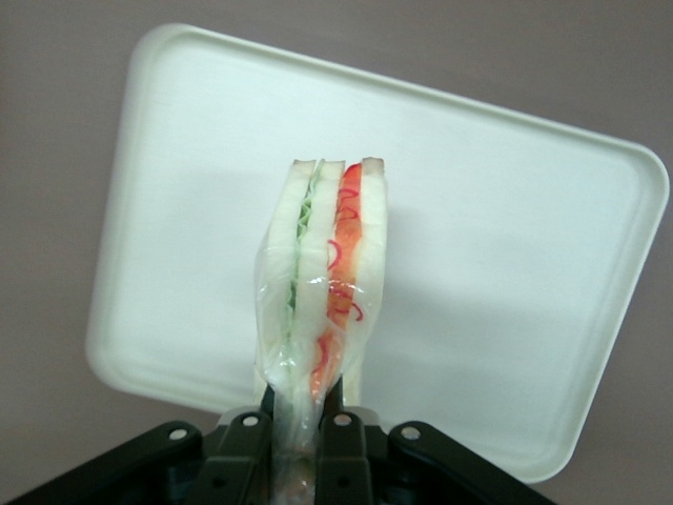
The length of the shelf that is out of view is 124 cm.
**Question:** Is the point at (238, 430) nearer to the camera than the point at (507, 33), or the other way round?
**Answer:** When the point at (507, 33) and the point at (238, 430) are compared by distance to the camera, the closer is the point at (238, 430).

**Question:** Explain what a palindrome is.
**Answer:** A palindrome is a word or phrase that reads the same forwards and backwards, such as "level".

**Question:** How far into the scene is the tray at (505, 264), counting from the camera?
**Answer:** The distance between the lens and the tray at (505, 264) is 29.9 centimeters.

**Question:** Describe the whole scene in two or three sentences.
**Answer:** A black gripper holds a sandwich in clear plastic wrap, with white bread and green and orange-red fillings showing. Behind it, a white rectangular tray with rounded corners lies at an angle on a plain greyish-brown surface.

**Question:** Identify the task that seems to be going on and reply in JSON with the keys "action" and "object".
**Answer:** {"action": "picking up or placing over a tray", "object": "wrapped sandwich"}

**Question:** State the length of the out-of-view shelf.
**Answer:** The shelf is 124 cm long.

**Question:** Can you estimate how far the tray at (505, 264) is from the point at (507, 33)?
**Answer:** A string stretched from the point at (507, 33) to the tray at (505, 264) would measure 16.0 centimeters.

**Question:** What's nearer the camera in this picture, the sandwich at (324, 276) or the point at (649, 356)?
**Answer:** Between the point at (649, 356) and the sandwich at (324, 276), the nearer to the camera turns out to be the sandwich at (324, 276).

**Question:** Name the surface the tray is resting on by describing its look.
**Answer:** A plain greyish-brown surface

